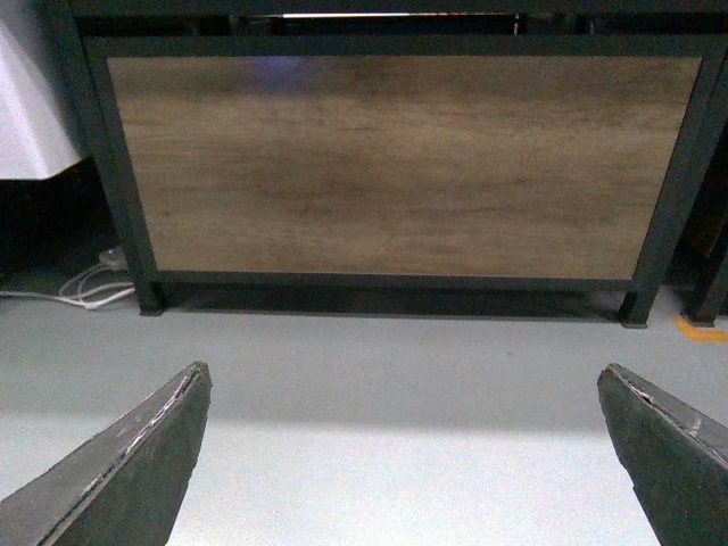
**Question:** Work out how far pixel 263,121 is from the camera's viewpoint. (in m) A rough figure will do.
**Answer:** 0.76 metres.

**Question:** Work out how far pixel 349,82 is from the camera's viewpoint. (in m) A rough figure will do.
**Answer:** 0.73 metres.

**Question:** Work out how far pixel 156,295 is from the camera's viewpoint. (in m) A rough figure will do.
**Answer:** 1.00 metres.

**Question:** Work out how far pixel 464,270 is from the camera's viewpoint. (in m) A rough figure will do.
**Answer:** 0.90 metres.

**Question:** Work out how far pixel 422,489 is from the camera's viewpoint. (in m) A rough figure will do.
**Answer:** 0.65 metres.

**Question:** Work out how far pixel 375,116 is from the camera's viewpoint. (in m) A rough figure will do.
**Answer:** 0.75 metres.

